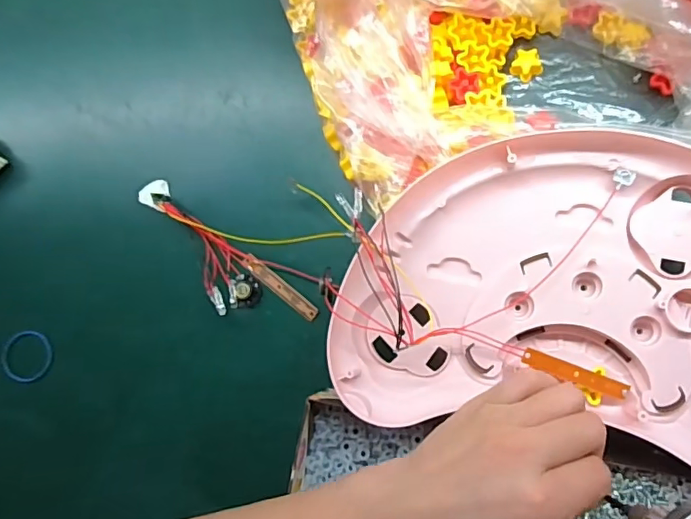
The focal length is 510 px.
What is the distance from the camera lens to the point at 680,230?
1.099 feet

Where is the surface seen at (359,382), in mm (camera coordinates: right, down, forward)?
(12, 89, 372)

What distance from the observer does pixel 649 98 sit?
0.387 metres

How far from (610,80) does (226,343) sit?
1.292ft

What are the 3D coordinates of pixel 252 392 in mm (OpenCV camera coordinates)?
(-78, 116, 464)

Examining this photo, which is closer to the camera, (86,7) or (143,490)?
(143,490)

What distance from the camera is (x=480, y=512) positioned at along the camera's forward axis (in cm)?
24.2

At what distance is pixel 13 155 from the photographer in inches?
21.17

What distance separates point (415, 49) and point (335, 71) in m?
0.067

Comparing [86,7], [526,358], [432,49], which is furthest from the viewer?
[86,7]

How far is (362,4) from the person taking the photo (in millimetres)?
402

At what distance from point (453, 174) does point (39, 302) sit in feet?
1.252

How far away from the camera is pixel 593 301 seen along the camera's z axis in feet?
1.133

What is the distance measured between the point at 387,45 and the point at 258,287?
0.221m

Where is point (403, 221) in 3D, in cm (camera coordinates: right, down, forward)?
(4.5, -2.8, 37.9)

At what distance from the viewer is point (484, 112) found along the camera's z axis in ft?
1.298

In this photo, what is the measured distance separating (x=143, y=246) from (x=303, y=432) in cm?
22.0

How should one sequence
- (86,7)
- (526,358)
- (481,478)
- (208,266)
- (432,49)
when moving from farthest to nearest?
(86,7)
(208,266)
(432,49)
(526,358)
(481,478)

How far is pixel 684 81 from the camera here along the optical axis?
360 mm

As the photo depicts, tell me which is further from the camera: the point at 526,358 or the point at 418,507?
the point at 526,358

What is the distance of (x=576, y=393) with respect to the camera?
10.48 inches

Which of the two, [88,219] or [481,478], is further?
[88,219]

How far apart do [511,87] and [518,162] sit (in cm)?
9.9
